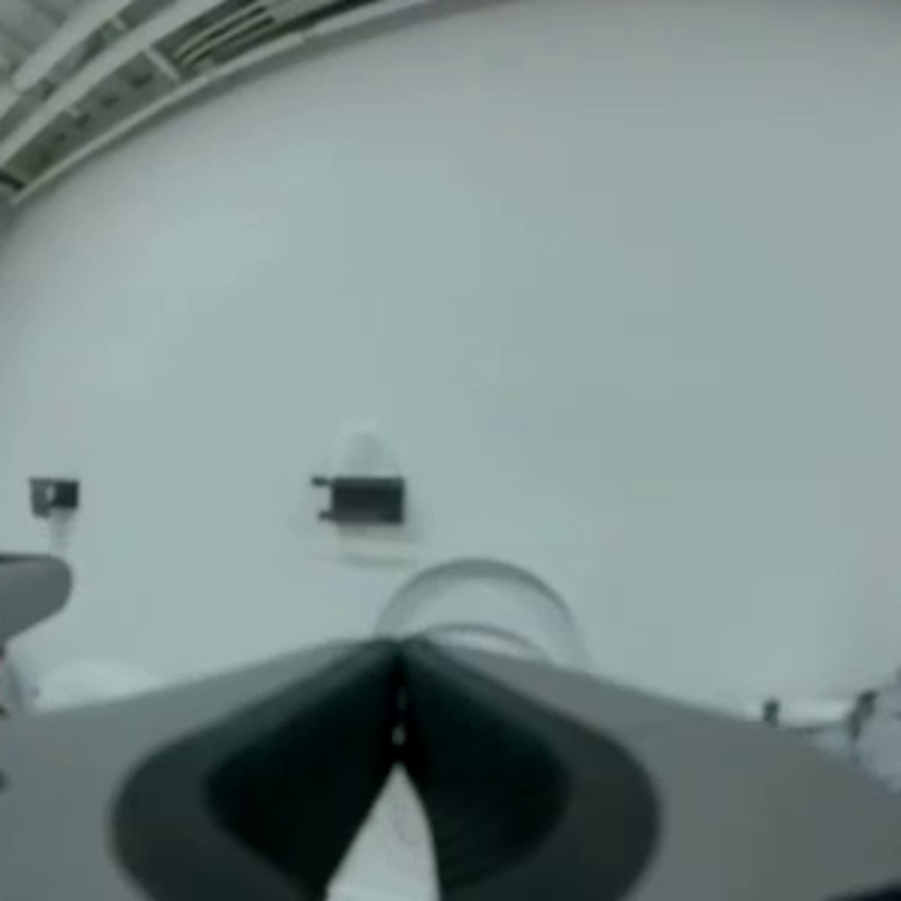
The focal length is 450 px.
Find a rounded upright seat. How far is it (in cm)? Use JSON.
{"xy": [477, 594], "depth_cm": 66.5}
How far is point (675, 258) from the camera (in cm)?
79.0
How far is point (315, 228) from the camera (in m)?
1.109
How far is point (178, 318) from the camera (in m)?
1.251
